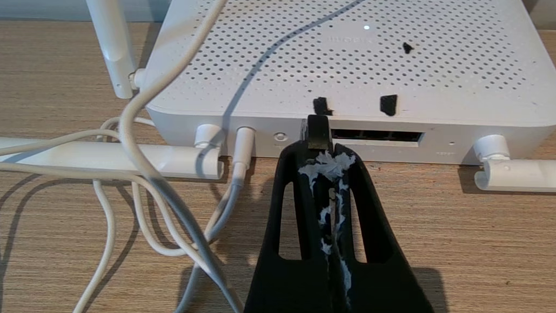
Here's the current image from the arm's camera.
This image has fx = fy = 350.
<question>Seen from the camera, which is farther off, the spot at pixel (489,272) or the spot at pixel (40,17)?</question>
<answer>The spot at pixel (40,17)</answer>
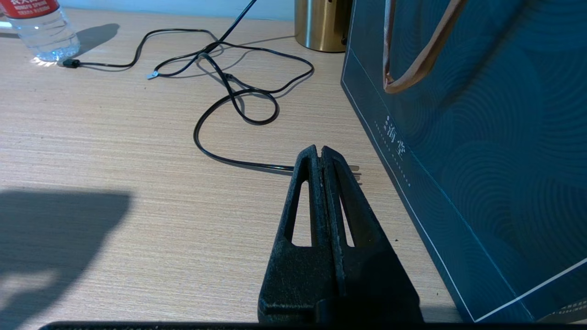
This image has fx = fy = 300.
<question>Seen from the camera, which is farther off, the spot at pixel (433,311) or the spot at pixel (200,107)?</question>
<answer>The spot at pixel (200,107)</answer>
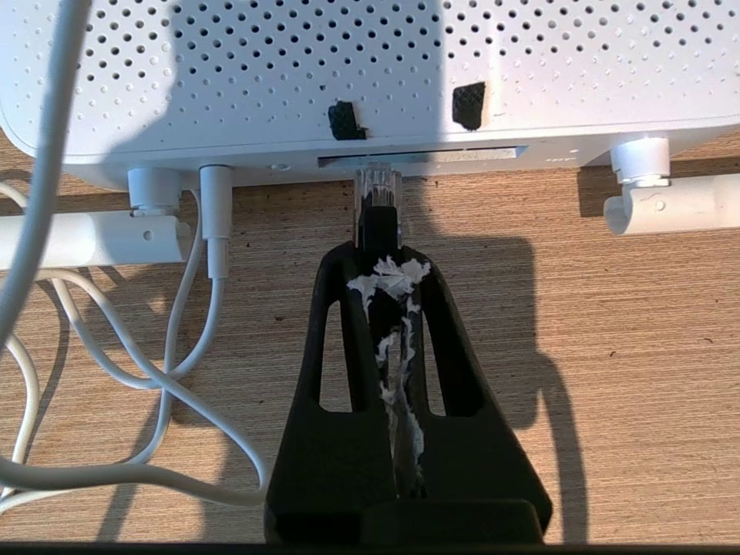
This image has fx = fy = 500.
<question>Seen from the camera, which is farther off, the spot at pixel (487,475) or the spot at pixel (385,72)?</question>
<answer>The spot at pixel (385,72)</answer>
